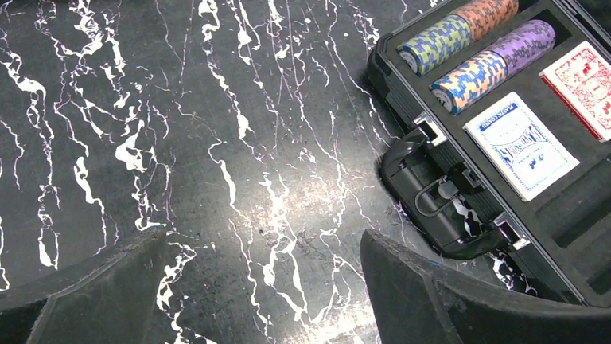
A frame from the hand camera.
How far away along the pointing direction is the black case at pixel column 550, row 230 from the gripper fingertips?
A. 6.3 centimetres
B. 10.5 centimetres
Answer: B
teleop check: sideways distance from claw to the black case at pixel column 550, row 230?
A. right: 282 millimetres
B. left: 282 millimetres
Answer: A
